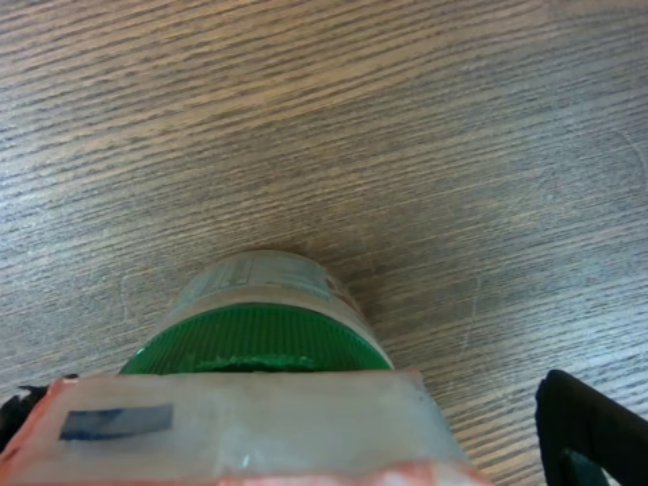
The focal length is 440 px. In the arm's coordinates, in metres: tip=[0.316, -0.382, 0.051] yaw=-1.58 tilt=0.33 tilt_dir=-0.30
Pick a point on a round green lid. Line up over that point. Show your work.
Round green lid: pixel (245, 336)
Where the gripper would land: (306, 315)
Gap right in the image ≈ -0.015 m
Gap up in the image ≈ 0.019 m (measured parallel to the ground, though from here the point appears below the landing spot)
Image right, in the arm's axes = (cos(yaw), sin(yaw)) = (cos(-1.58), sin(-1.58)) = (-0.009, -1.000)
Image up, in the arm's axes = (-sin(yaw), cos(yaw)) = (1.000, -0.009)
Move = gap right · image right + gap up · image up = -0.015 · (-0.009, -1.000) + 0.019 · (1.000, -0.009) = (0.019, 0.015) m
Target = tip + move = (0.316, -0.382) + (0.019, 0.015) = (0.335, -0.367) m
Length of the move = √(0.019² + 0.015²) = 0.024 m
Lined up already (within 0.02 m)? 0.024 ≥ 0.02, so no
